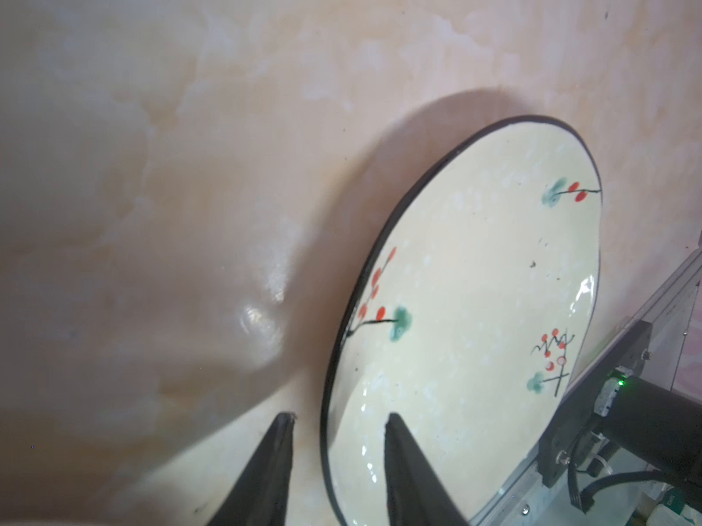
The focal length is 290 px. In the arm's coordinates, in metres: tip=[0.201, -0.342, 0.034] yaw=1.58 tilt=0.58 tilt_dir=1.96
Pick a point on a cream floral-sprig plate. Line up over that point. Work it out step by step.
Cream floral-sprig plate: pixel (472, 295)
Spot straight below the gripper: (321, 405)
Offset right in the picture ≈ 0.086 m
Offset up in the picture ≈ 0.020 m
Picture right, in the arm's axes = (cos(yaw), sin(yaw)) = (cos(1.58), sin(1.58)) = (-0.009, 1.000)
Picture up, in the arm's axes = (-sin(yaw), cos(yaw)) = (-1.000, -0.009)
Move = offset right × picture right + offset up × picture up = 0.086 × (-0.009, 1.000) + 0.020 × (-1.000, -0.009) = (-0.021, 0.086) m
Target = tip + move = (0.201, -0.342) + (-0.021, 0.086) = (0.180, -0.256) m
Length of the move = √((-0.021)² + 0.086²) = 0.089 m
Lined up to begin with (within 0.02 m)? 0.089 ≥ 0.02, so no
